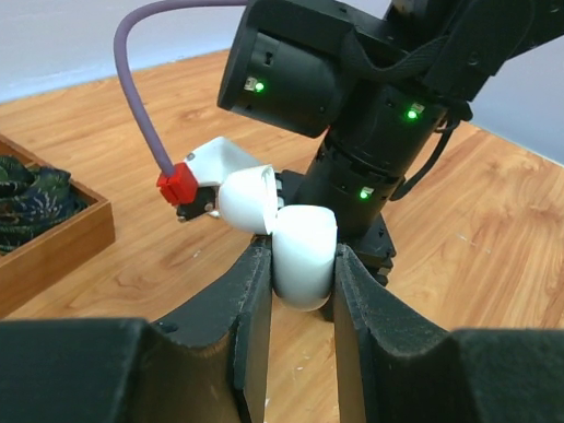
Farther one, the surface at x=110, y=249 or the surface at x=451, y=63? Format: JSON
Answer:
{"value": "surface at x=110, y=249"}
Estimate the camera's range to the surface at x=267, y=127. (Unit: cm) Format: JSON
Answer:
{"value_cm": 59.3}
In this picture, how far from the camera is the surface at x=171, y=172 (cm)? Format: JSON
Answer:
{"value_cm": 24.7}
